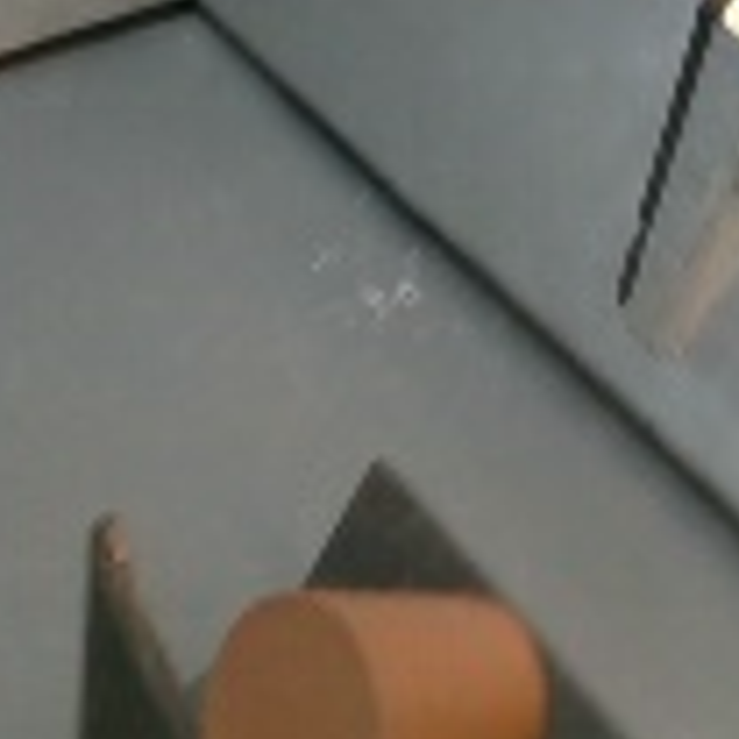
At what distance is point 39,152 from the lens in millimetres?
454

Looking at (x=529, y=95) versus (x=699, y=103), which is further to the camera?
(x=529, y=95)

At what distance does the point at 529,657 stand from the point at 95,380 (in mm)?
170

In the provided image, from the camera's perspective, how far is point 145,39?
20.76 inches

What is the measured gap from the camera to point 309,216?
468 millimetres

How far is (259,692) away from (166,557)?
5.11 inches

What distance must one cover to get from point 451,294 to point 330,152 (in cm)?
8.4

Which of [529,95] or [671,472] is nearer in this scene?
[671,472]

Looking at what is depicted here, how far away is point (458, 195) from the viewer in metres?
0.465

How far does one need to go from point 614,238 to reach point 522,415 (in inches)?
2.58

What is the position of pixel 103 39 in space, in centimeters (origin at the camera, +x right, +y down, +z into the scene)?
(-12.7, -11.8, 52.0)

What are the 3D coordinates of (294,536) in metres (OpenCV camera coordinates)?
(-0.024, 0.039, 0.362)

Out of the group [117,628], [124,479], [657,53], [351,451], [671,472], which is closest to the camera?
[117,628]

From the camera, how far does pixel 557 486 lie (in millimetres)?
402

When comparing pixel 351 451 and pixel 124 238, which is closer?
pixel 351 451

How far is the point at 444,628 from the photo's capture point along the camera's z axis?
257mm

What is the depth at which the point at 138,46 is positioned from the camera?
1.710ft

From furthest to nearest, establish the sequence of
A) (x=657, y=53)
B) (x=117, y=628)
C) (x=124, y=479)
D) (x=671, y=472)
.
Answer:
1. (x=657, y=53)
2. (x=671, y=472)
3. (x=124, y=479)
4. (x=117, y=628)

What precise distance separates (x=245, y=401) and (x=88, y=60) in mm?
182

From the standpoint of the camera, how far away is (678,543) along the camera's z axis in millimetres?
398

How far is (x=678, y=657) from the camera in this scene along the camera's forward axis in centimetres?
36.6

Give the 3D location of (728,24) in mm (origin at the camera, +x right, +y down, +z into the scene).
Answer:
(33, -24, 101)

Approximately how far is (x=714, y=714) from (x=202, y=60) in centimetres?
31.7
